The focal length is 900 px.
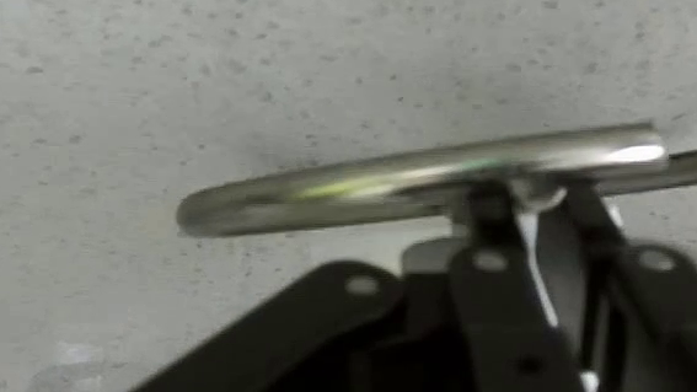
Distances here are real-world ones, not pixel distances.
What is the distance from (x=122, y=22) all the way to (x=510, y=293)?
0.399 feet

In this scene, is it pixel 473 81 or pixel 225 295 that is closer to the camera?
pixel 473 81

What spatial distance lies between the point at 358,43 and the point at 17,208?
0.137m

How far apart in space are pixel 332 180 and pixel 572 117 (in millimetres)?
101

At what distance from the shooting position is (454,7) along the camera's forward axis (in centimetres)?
20.1

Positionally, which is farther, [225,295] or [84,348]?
[84,348]

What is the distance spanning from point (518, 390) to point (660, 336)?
0.079 ft

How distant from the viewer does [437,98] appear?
235 mm

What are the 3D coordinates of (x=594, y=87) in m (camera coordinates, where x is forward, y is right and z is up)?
(0.232, 0.064, 0.028)

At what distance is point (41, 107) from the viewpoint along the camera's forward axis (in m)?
0.233

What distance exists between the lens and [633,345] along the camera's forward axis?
117mm

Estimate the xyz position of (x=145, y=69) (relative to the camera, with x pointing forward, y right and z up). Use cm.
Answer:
(21.8, -5.0, 3.1)

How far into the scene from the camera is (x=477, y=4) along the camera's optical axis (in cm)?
19.9

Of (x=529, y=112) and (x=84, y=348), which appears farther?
(x=84, y=348)

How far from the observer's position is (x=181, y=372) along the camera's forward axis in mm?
103

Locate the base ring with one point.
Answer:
(358,183)

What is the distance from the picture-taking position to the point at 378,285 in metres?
0.120

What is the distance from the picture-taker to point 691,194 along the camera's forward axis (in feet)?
0.952
